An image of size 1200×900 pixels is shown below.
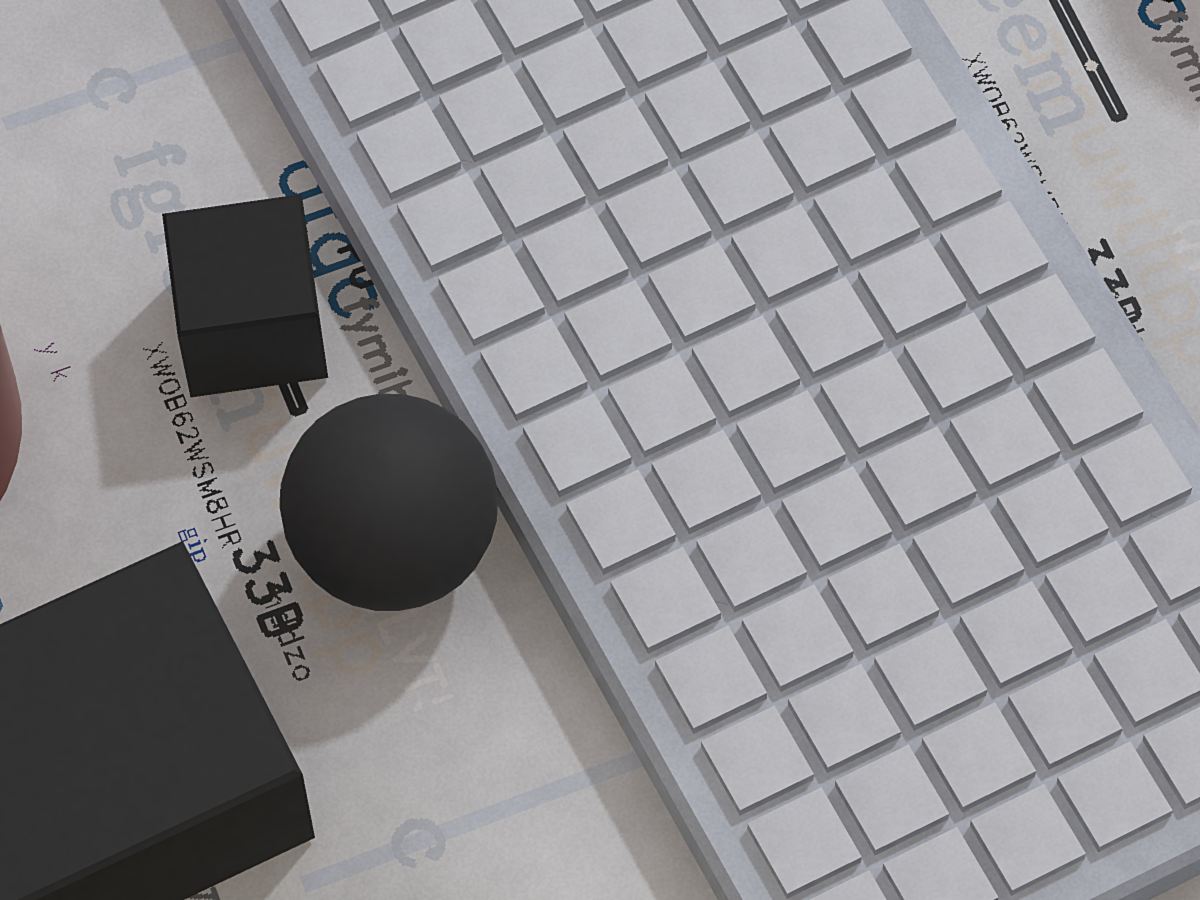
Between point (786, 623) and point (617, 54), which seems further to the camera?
point (617, 54)

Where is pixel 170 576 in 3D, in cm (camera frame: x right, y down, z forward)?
(-8.2, 2.4, 84.5)

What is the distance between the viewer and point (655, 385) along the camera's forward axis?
882 mm

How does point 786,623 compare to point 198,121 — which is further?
point 198,121

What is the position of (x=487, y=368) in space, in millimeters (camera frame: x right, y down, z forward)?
(-23, -16, 887)

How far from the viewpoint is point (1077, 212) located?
918 mm

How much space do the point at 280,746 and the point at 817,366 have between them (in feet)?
0.45

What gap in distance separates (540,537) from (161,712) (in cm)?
8.7

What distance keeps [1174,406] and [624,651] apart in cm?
12.2

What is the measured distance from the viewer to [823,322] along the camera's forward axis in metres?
0.89

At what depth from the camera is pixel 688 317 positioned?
0.89m

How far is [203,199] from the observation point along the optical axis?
92.2 centimetres

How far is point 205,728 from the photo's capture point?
83.1 centimetres

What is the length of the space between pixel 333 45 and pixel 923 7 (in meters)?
0.12

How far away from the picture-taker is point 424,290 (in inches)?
35.27

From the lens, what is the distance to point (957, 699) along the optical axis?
2.795 ft

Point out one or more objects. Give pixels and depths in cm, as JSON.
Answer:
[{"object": "ball", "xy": [388, 502], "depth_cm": 84.5}]
